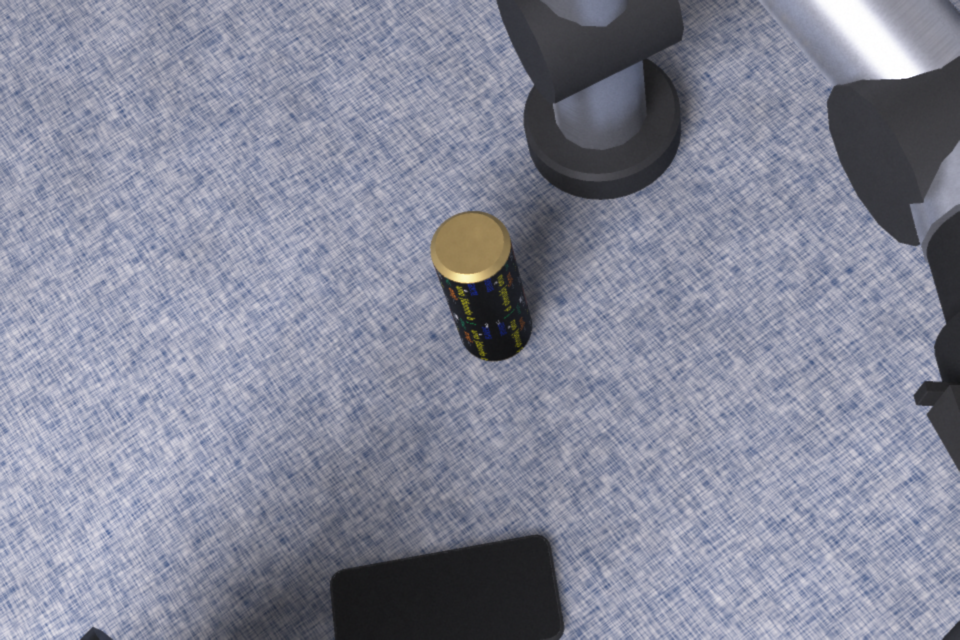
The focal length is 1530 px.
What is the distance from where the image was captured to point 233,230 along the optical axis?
1.177 meters

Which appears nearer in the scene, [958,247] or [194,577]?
[958,247]

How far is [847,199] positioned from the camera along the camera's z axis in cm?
111.4

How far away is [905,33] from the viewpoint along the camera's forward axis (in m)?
0.728

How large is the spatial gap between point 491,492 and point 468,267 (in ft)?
0.561

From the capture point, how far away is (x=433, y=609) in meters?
1.018

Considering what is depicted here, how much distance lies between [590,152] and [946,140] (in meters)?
0.428

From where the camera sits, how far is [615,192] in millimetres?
1129

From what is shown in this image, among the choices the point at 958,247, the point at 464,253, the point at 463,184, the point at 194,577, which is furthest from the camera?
the point at 463,184

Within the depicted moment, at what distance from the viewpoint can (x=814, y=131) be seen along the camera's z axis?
3.747 feet

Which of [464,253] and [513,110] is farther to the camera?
[513,110]

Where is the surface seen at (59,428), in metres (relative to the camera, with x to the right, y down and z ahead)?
(-0.310, 0.080, 1.125)

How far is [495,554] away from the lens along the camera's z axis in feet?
3.373

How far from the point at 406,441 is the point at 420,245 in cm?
15.7

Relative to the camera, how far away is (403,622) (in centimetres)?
101.7

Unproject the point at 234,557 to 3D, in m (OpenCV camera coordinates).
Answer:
(-0.171, 0.165, 1.063)

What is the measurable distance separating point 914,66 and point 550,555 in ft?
1.429
